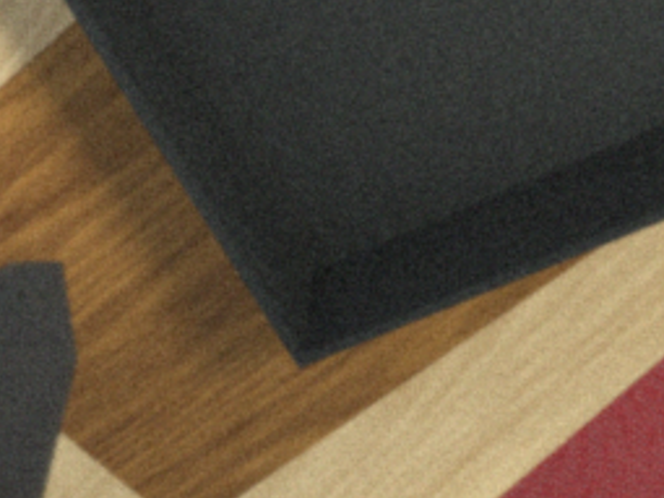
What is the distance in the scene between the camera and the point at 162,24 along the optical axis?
1.516 feet

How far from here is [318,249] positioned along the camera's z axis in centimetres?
50.8

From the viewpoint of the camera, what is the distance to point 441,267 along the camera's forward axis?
0.47m

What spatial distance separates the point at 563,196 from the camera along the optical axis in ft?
1.53
